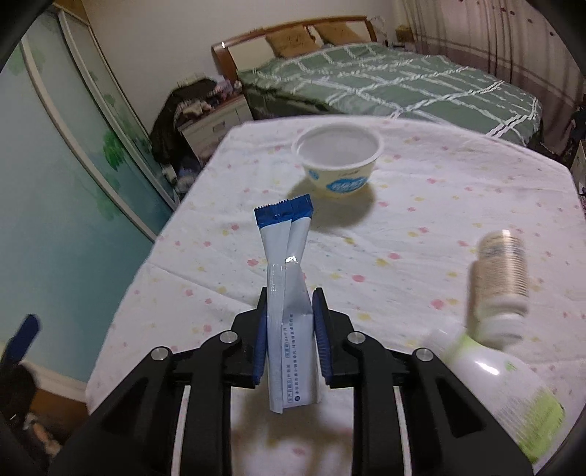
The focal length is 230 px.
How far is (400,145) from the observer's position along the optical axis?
0.253 m

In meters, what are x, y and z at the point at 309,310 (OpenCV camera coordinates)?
(0.008, 0.033, 0.101)

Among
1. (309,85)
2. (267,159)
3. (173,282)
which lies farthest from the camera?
(309,85)

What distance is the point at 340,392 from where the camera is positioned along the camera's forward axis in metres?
0.128

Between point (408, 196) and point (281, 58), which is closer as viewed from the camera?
point (408, 196)

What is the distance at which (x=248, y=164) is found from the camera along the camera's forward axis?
319 millimetres

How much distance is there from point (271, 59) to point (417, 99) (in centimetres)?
160.6

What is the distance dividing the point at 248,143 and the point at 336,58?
1.833 meters

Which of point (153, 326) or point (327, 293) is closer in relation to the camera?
point (327, 293)

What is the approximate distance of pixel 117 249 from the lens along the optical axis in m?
0.579

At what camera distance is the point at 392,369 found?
63 mm

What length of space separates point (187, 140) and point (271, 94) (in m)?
0.767

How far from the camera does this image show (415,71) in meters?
1.016

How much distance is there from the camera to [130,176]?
3.349 ft

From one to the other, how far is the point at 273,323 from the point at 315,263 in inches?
4.18

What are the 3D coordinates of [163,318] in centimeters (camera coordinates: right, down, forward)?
(-13.6, 8.4, 20.2)

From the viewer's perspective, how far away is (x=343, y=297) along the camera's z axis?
0.172m
